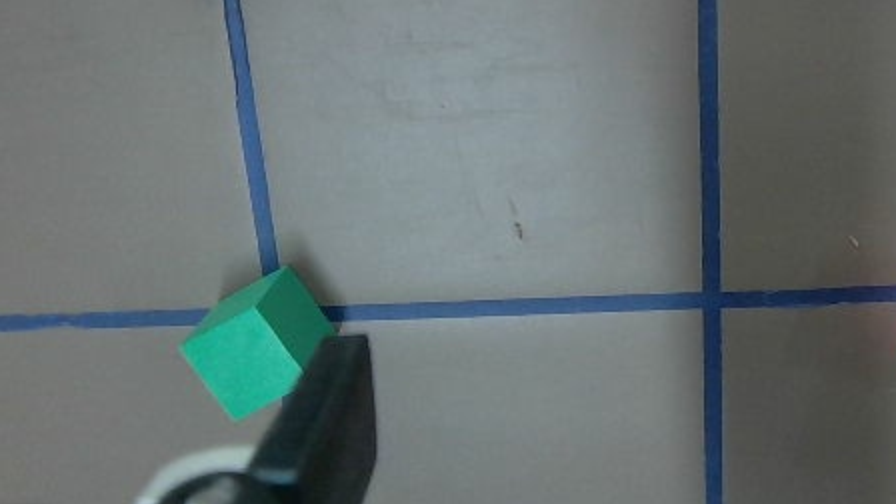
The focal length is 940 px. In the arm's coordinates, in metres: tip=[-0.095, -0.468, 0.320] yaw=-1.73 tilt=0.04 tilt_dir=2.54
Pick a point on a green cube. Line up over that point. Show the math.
Green cube: pixel (253, 337)
Going straight down, the gripper lands at: (633, 44)
Error right in the picture ≈ -0.189 m
Error up in the picture ≈ -0.134 m
Picture right, in the arm's axes = (cos(yaw), sin(yaw)) = (cos(-1.73), sin(-1.73)) = (-0.159, -0.987)
Picture up, in the arm's axes = (-sin(yaw), cos(yaw)) = (0.987, -0.159)
Move = error right × picture right + error up × picture up = -0.189 × (-0.159, -0.987) + (-0.134) × (0.987, -0.159) = (-0.102, 0.208) m
New position = tip + move = (-0.095, -0.468) + (-0.102, 0.208) = (-0.197, -0.260) m
Length of the move = √((-0.102)² + 0.208²) = 0.232 m
Lined up before the move (within 0.02 m)? 0.232 ≥ 0.02, so no
